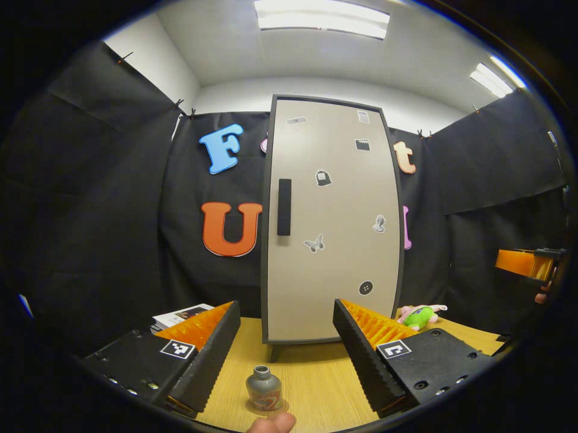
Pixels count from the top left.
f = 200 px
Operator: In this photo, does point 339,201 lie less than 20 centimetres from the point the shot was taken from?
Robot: no
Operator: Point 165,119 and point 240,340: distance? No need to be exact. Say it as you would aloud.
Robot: one hundred twenty-six centimetres
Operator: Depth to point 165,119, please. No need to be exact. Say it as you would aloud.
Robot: seventy-eight centimetres
